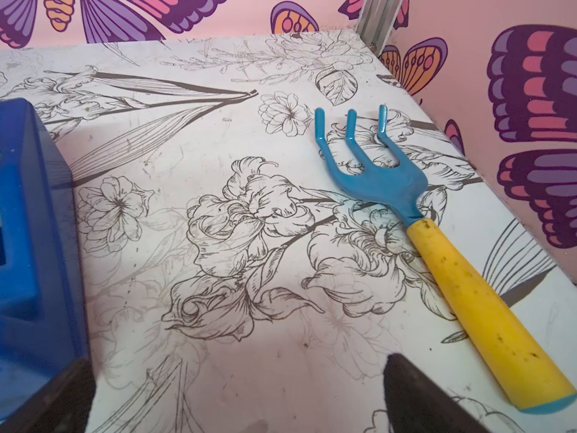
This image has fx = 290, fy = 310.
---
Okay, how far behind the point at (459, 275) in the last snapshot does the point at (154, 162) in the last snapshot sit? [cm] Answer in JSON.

{"result_cm": 3.4}

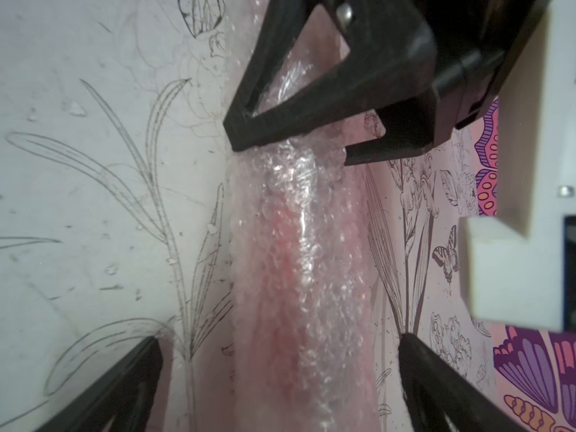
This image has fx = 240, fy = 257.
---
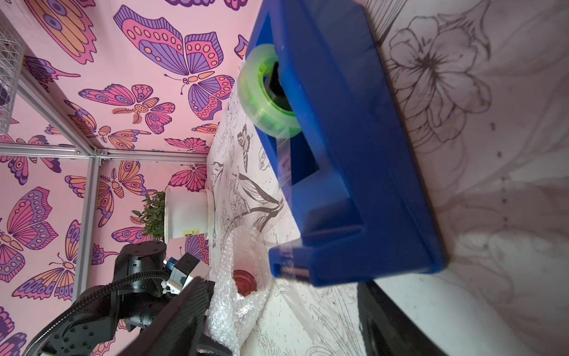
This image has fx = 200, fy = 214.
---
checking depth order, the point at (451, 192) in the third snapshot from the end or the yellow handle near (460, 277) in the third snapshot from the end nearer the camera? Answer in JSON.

{"result": "yellow handle near (460, 277) in the third snapshot from the end"}

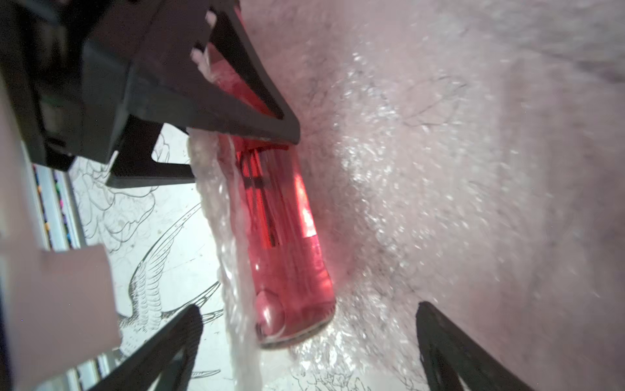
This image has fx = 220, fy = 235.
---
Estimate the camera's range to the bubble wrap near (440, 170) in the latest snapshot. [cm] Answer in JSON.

{"result_cm": 13.6}

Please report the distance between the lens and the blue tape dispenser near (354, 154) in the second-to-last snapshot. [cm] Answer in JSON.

{"result_cm": 8.7}

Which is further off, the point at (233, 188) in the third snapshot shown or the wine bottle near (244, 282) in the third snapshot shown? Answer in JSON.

{"result": "point at (233, 188) in the third snapshot shown"}

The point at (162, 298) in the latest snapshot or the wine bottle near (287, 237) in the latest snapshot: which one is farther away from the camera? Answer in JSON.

{"result": "point at (162, 298) in the latest snapshot"}

